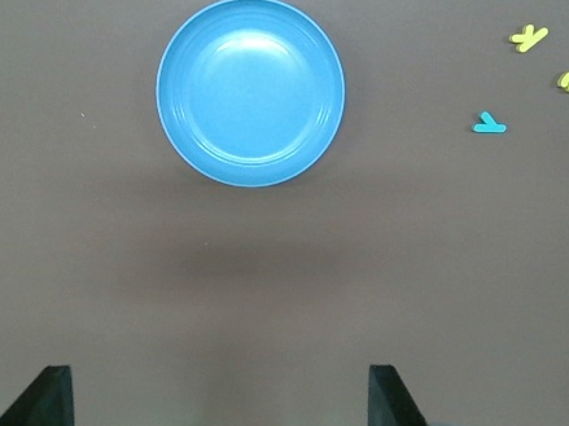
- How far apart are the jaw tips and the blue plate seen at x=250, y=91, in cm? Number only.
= 41.2
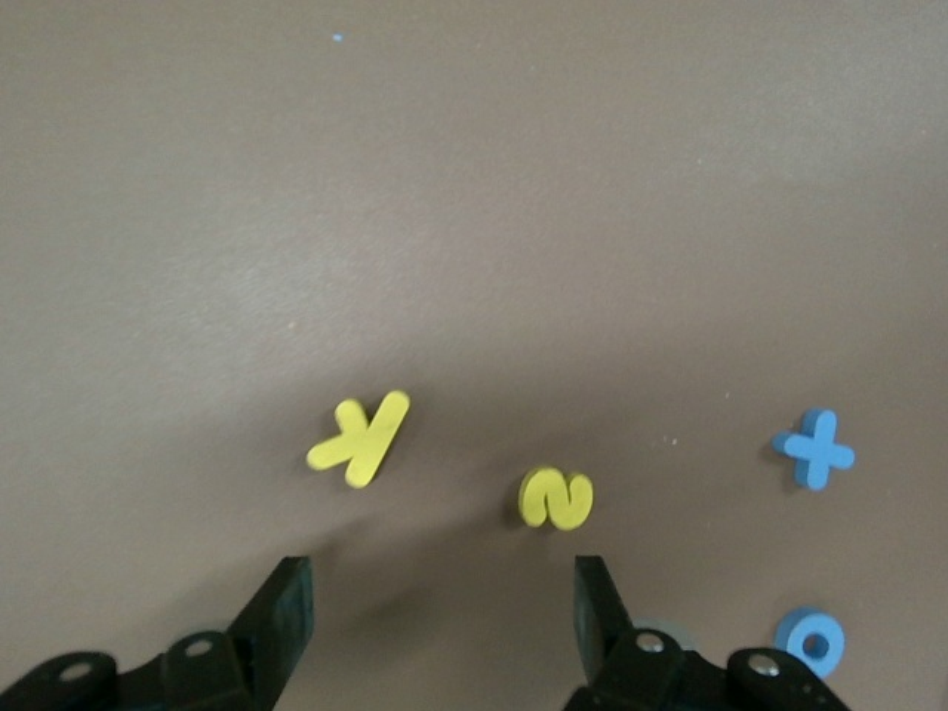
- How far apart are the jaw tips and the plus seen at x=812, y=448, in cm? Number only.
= 14.7
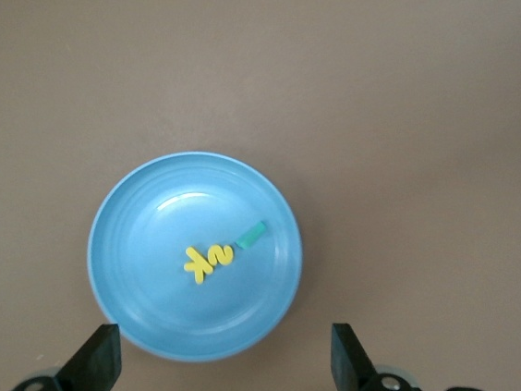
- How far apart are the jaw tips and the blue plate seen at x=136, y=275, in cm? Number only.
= 20.7
